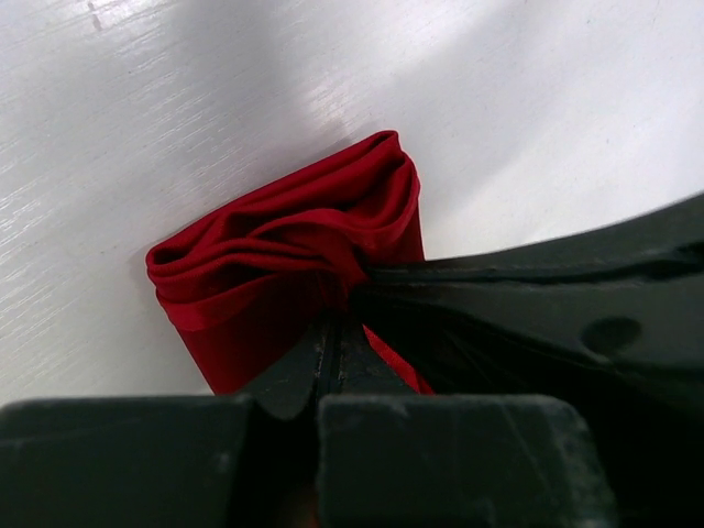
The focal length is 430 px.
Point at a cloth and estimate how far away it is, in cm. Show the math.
Pixel: (245, 277)
Edges: (177, 329), (418, 182)
Apparent size = √((418 − 177)² + (329 − 182)²) = 282 px
Physical size ≈ 8.2 cm
Depth = focal length × physical size / apparent size = 430 × 8.2 / 282 = 12.5 cm
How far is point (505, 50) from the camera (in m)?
0.155
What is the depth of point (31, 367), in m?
0.107
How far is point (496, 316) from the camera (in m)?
0.082
